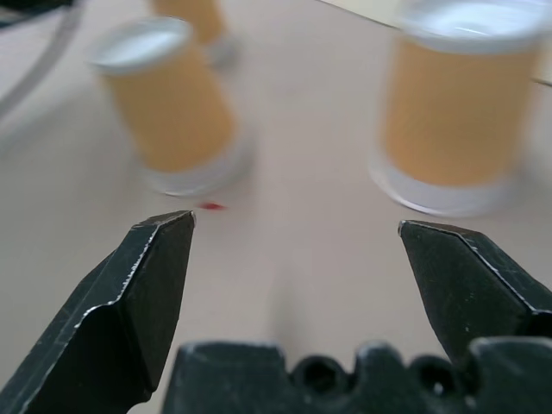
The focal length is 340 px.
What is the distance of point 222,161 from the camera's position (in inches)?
9.10

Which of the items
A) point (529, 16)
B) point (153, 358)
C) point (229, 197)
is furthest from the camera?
point (229, 197)

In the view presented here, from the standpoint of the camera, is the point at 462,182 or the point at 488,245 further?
the point at 462,182

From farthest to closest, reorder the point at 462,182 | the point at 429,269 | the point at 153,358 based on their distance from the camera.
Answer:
the point at 462,182, the point at 429,269, the point at 153,358

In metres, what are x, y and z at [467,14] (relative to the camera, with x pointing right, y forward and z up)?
(0.078, 0.134, 0.076)

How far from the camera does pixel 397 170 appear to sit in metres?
0.188

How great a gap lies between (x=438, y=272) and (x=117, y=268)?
0.072 meters

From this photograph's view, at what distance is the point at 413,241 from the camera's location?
0.312 feet

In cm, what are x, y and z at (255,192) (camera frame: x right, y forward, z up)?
(-1.0, 20.9, 0.8)

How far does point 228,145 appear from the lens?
0.230 m

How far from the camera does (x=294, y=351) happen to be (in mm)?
142

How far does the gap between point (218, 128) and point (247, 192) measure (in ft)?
0.148

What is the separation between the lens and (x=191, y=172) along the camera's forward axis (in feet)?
0.739

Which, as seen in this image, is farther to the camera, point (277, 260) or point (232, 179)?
point (232, 179)

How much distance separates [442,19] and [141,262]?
0.481 ft

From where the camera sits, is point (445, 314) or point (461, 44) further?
point (461, 44)

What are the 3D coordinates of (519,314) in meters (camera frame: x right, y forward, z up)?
(0.043, 0.058, -0.019)

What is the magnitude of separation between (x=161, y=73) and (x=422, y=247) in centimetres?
15.2

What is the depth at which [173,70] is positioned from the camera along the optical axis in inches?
7.01

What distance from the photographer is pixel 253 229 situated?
0.190m

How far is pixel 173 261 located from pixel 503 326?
0.223 ft

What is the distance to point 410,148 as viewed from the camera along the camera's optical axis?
0.170 metres

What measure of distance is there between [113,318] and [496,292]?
0.226 feet
